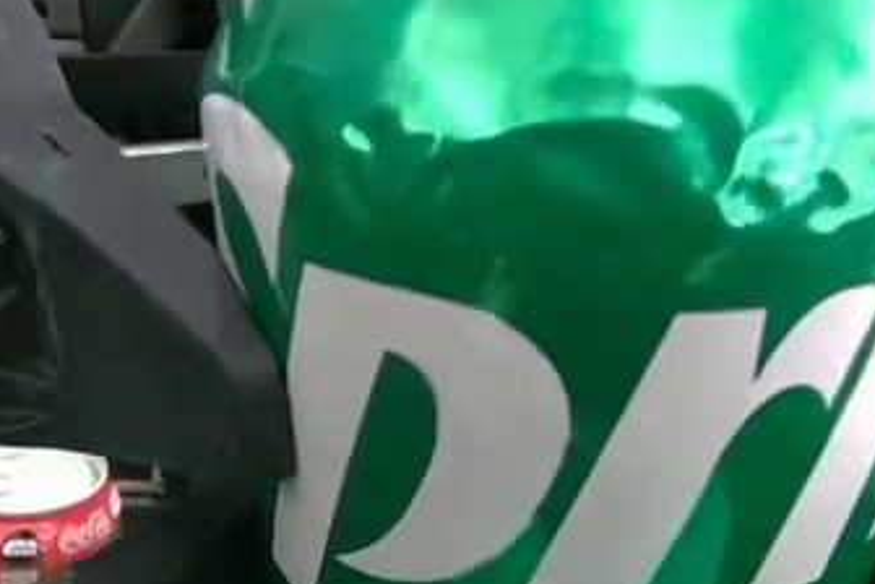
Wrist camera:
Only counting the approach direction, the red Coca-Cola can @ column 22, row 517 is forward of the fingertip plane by 167 millimeters.
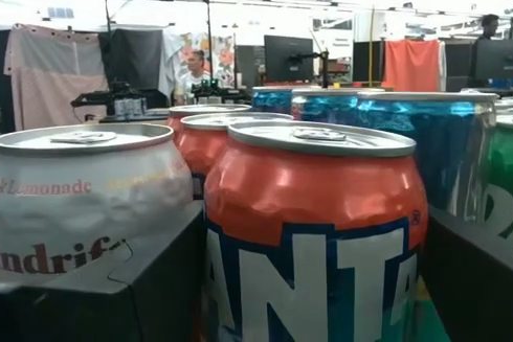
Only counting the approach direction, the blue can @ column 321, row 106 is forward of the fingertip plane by 67 millimeters.
